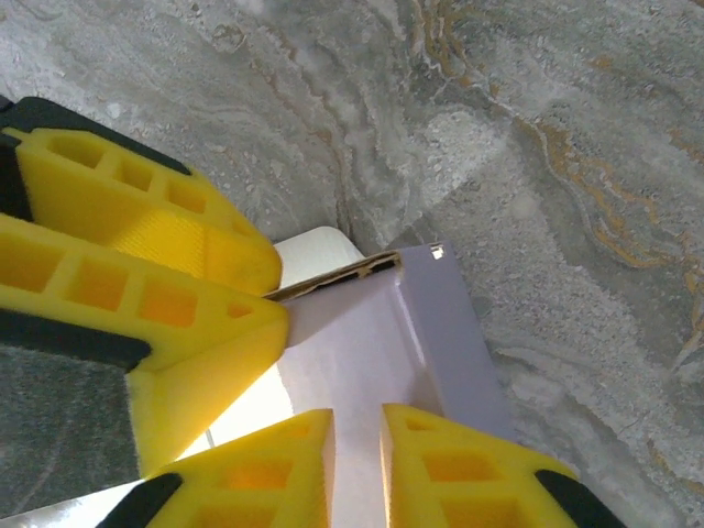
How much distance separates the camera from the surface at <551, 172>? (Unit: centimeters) 20.9 centimeters
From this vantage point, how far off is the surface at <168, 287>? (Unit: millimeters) 83 millimeters
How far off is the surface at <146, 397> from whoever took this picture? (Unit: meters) 0.071 meters
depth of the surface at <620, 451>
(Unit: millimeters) 208 millimeters
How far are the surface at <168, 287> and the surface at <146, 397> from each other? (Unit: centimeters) 2.1 centimeters
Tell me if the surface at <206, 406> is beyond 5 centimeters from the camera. Yes
